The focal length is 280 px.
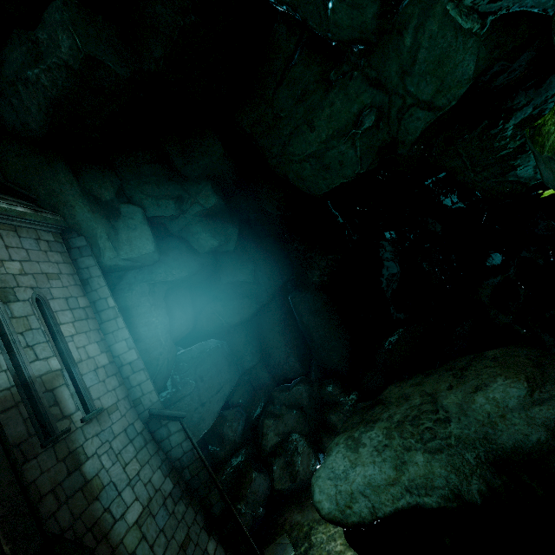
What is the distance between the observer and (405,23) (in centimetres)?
464

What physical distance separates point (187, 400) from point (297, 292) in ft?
26.0

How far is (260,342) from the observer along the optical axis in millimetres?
16078

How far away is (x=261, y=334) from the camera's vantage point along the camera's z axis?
16000 millimetres

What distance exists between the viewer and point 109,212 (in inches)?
340

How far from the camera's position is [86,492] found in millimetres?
5410

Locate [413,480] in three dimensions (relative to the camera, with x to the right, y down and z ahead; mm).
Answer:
(2583, 3870, 5281)

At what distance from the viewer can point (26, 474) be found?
4.72 m

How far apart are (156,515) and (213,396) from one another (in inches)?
251

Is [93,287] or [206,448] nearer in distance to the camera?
[93,287]

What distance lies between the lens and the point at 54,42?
570 centimetres

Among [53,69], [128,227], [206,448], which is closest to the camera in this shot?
[53,69]

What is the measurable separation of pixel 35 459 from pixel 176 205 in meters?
7.38

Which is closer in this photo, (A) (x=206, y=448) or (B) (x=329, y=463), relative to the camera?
(B) (x=329, y=463)

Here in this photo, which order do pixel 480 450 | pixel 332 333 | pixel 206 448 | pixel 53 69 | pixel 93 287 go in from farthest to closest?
pixel 332 333 > pixel 206 448 > pixel 93 287 > pixel 53 69 > pixel 480 450

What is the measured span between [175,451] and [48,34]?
33.5ft

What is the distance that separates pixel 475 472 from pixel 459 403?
4.18ft

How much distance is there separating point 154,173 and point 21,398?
717 cm

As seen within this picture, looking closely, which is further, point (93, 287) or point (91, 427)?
point (93, 287)

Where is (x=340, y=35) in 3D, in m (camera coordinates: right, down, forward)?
(1.23, -4.76, 5.45)

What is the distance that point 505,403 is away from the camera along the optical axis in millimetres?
5352

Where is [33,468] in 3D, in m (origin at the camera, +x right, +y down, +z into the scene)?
(-4.27, 3.34, 4.85)

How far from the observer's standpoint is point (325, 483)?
5.79 m
